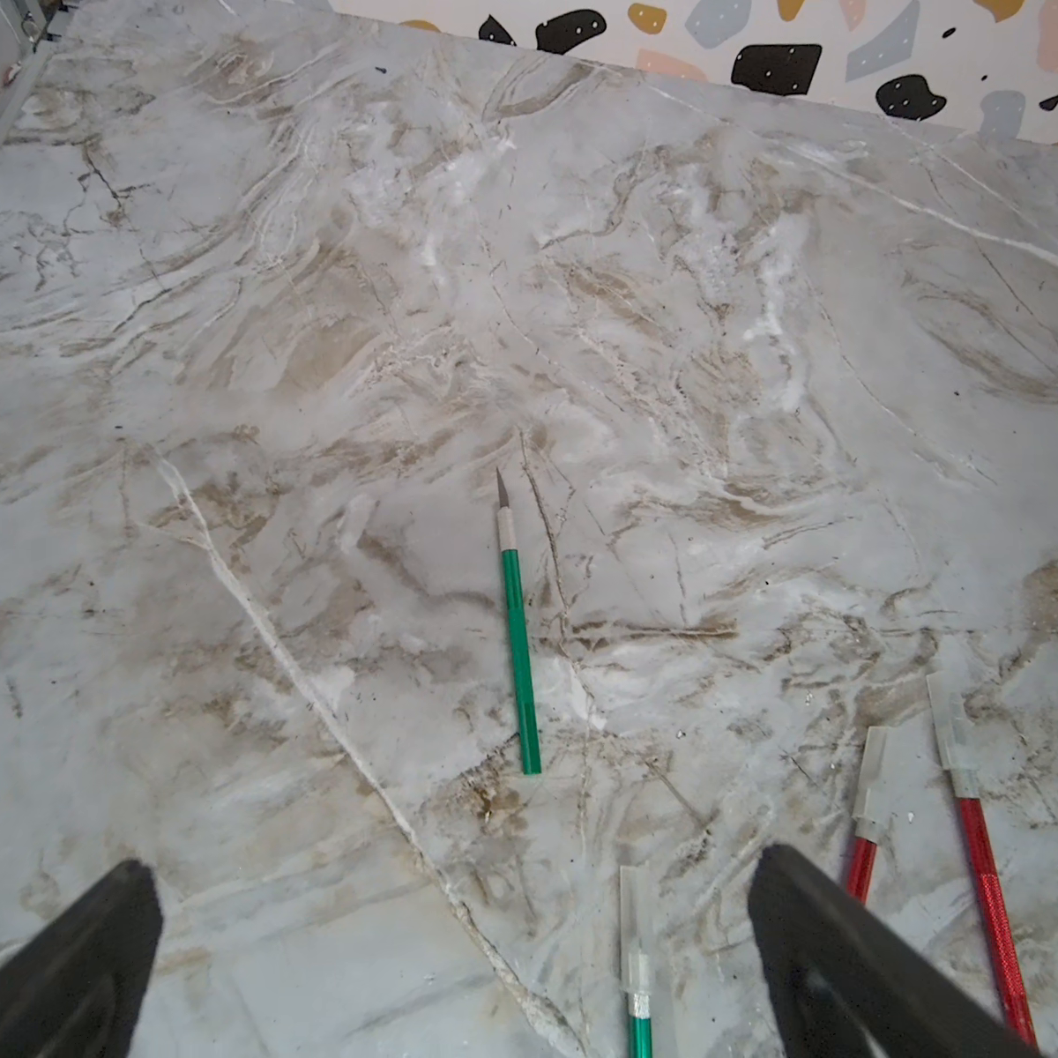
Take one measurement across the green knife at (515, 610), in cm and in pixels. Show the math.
Physical size ≈ 12.9 cm
Opposite edges: (502, 478), (532, 774)
Size in pixels = sqrt((532 - 502)^2 + (774 - 478)^2) = 298 px
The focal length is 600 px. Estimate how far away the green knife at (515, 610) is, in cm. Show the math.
Depth = focal length * physical size / size in pixels = 600 * 12.9 / 298 = 26.0 cm
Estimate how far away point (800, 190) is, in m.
0.384
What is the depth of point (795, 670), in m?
0.276
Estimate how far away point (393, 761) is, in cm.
25.1
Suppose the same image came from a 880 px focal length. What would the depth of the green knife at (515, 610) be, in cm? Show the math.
Depth = focal length * physical size / size in pixels = 880 * 12.9 / 298 = 38.1 cm
